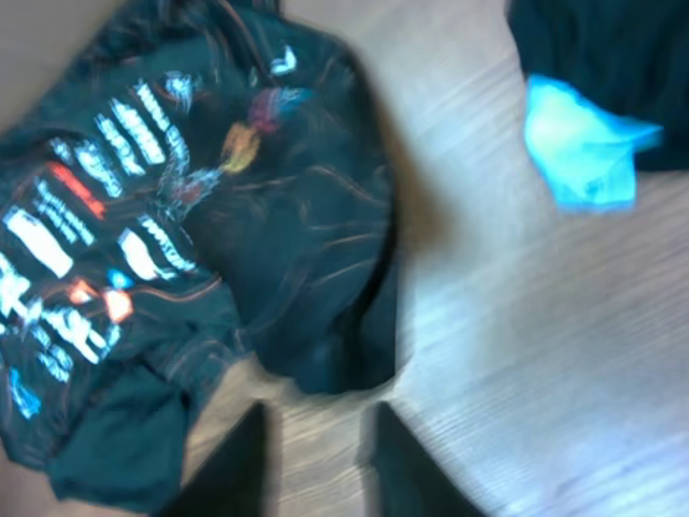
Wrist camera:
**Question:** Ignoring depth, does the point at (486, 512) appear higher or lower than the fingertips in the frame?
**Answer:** lower

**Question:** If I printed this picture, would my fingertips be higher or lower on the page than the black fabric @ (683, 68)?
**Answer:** lower

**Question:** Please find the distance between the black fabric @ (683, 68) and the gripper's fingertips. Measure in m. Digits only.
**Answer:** 0.296

